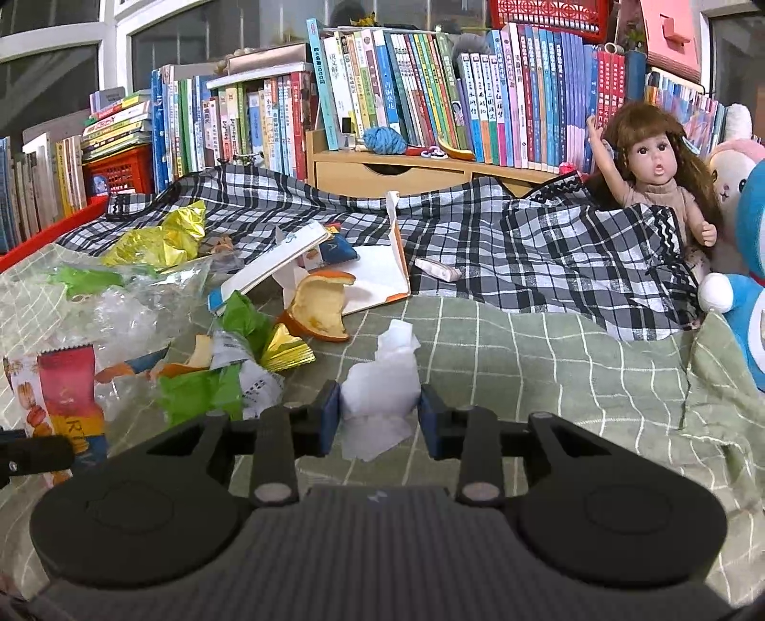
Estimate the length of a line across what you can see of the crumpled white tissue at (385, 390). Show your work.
Actual size ≈ 2.9 cm
Opposite edges: (340, 390), (420, 390)
Apparent size = 420 - 340 = 80 px
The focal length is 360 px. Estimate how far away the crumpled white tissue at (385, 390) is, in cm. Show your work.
Distance = focal length × actual size / apparent size = 360 × 2.9 / 80 = 13.1 cm
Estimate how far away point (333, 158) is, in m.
0.52
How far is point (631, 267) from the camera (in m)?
0.33
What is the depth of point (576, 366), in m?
0.23
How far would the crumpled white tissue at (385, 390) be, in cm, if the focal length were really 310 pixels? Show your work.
Distance = focal length × actual size / apparent size = 310 × 2.9 / 80 = 11.2 cm
